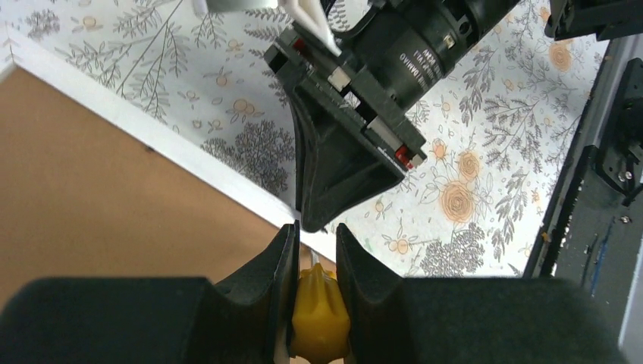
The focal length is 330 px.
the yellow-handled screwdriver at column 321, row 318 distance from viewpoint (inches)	3
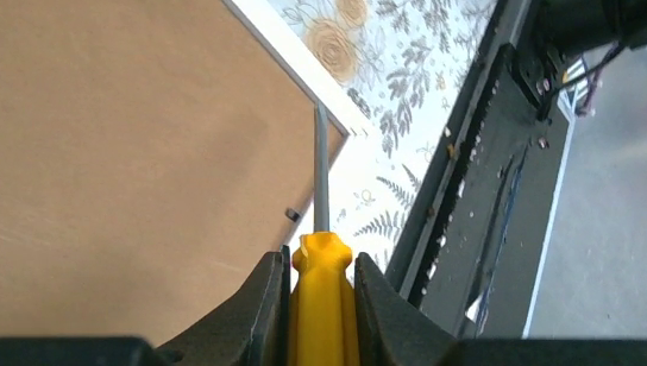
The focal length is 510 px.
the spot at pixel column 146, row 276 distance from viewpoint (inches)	8
